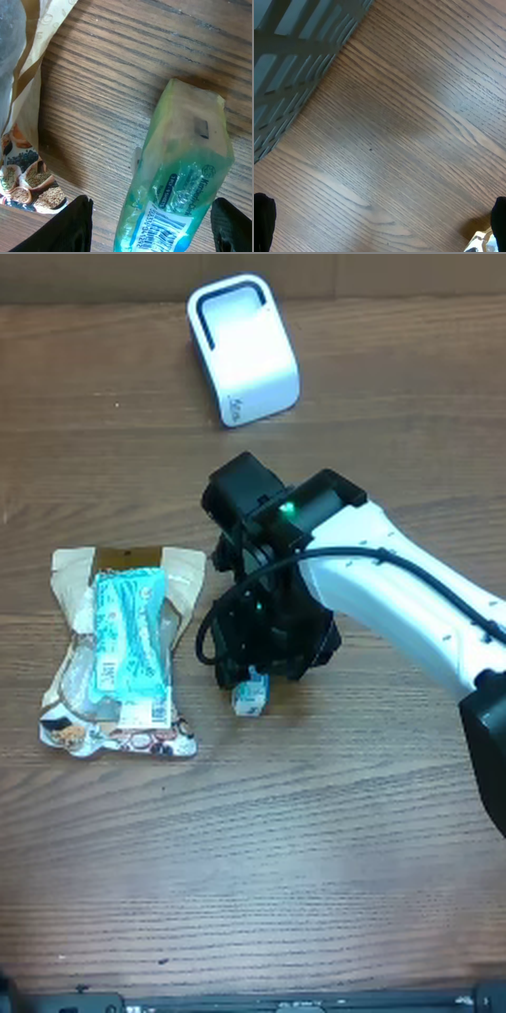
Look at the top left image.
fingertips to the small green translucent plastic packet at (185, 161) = 4 cm
